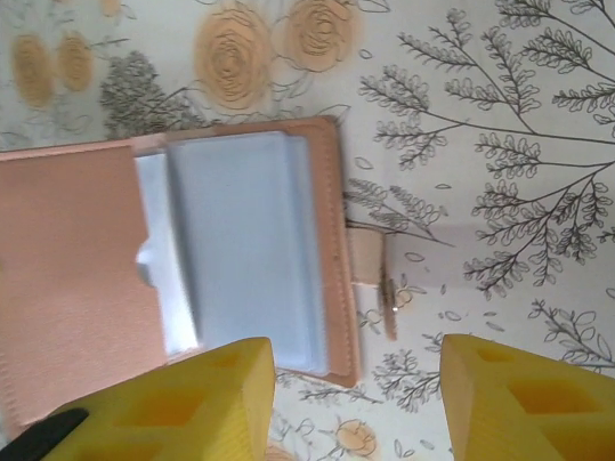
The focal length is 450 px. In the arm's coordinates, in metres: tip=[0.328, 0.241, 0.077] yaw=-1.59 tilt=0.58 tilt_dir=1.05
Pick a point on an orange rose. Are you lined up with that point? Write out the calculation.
Orange rose: at (233, 54)
Going straight down, the gripper lands at: (451, 264)
Gap right in the image ≈ -0.087 m
Gap up in the image ≈ 0.074 m
Image right, in the arm's axes = (cos(yaw), sin(yaw)) = (cos(-1.59), sin(-1.59)) = (-0.019, -1.000)
Image up, in the arm's axes = (-sin(yaw), cos(yaw)) = (1.000, -0.019)
Move = gap right × image right + gap up × image up = -0.087 × (-0.019, -1.000) + 0.074 × (1.000, -0.019) = (0.076, 0.086) m
New position = tip + move = (0.328, 0.241) + (0.076, 0.086) = (0.404, 0.327) m
Distance to move = √(0.076² + 0.086²) = 0.115 m
Lined up (within 0.02 m)? 0.115 ≥ 0.02, so no
